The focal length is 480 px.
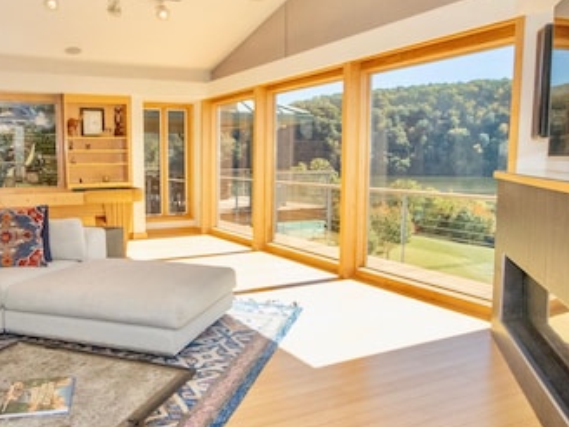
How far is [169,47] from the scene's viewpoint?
21.6 feet

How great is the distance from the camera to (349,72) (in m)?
4.99

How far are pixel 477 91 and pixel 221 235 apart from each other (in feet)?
14.1

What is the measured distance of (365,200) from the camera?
518 cm

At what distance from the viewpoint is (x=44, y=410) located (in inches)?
66.8

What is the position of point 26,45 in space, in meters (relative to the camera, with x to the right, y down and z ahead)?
(-3.46, -2.25, 5.84)

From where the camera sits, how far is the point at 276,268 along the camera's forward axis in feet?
18.3

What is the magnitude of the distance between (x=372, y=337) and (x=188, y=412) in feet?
5.34

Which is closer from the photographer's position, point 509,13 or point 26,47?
point 509,13

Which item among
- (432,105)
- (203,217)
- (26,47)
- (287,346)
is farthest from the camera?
(203,217)

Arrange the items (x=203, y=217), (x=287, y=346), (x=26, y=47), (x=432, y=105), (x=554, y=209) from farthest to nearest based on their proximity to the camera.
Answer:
(x=203, y=217) > (x=26, y=47) > (x=432, y=105) > (x=287, y=346) > (x=554, y=209)

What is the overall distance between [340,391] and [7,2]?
5.11 metres

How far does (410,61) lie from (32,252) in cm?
370

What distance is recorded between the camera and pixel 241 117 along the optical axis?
7.14 meters

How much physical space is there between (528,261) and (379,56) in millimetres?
2601

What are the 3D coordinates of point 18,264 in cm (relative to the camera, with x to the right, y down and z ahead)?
(-206, 40, 339)

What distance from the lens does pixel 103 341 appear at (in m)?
2.88

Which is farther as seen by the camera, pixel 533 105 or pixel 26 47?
pixel 26 47

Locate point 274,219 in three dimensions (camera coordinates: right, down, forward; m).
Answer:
(-0.18, 0.08, 6.59)

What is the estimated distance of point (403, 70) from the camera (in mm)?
4779

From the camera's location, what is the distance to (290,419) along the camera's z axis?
2.45 m

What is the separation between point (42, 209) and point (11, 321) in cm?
103

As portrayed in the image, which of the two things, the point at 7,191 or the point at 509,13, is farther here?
the point at 7,191
